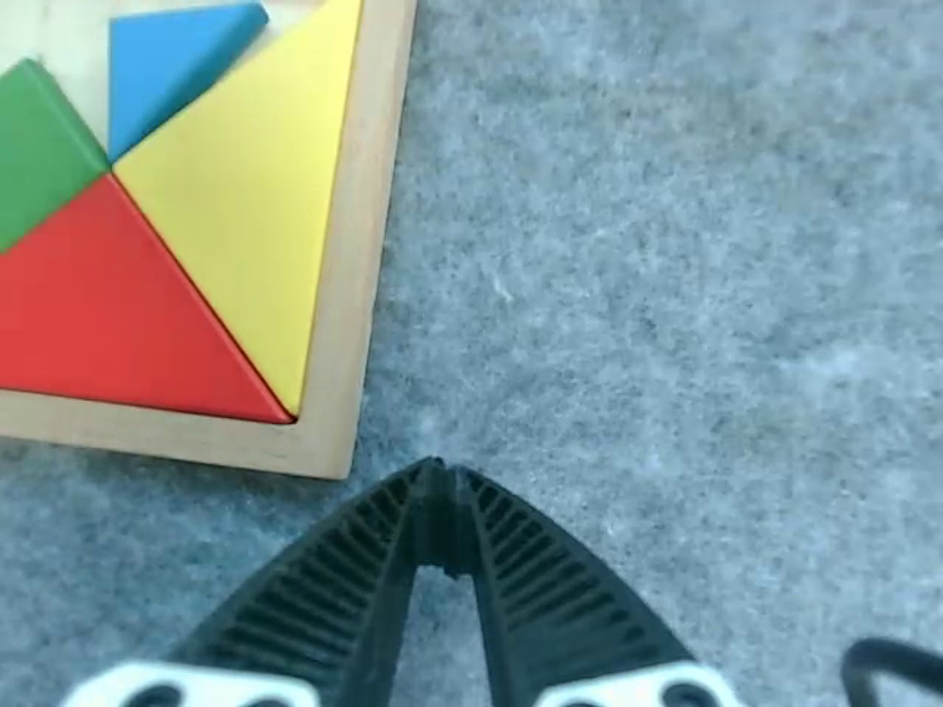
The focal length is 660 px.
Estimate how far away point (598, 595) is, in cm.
9.0
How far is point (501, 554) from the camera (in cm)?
9.9
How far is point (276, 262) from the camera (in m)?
0.136
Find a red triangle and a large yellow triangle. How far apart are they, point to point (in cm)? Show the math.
Red triangle: at (106, 323), depth ≈ 13.7 cm
Large yellow triangle: at (230, 180), depth ≈ 13.9 cm
Gap across the image ≈ 3.9 cm
Depth gap = 13.9 − 13.7 = 0.2 cm
Straight-line distance = √(gap across the image² + depth gap²) = √(3.9² + 0.2²) = 3.9 cm
